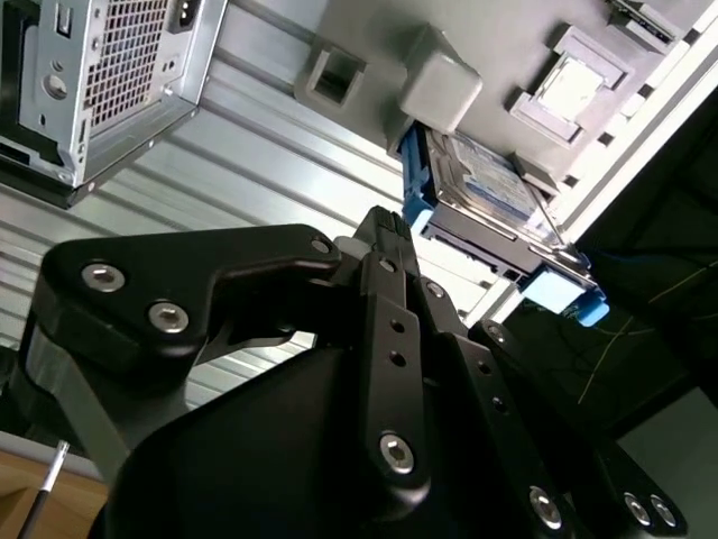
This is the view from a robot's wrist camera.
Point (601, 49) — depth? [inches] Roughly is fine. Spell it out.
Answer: eleven inches
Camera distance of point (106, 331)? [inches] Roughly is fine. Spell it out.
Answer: three inches
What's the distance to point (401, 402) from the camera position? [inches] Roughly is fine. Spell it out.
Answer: three inches
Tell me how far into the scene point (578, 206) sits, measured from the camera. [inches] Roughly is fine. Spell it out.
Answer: fifteen inches
